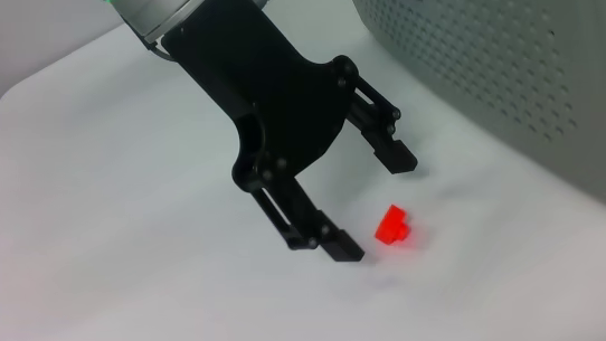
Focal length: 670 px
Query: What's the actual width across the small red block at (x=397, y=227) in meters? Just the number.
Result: 0.015
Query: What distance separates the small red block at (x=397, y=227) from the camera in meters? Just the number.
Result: 0.368
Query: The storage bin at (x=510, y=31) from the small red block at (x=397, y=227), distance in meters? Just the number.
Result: 0.125
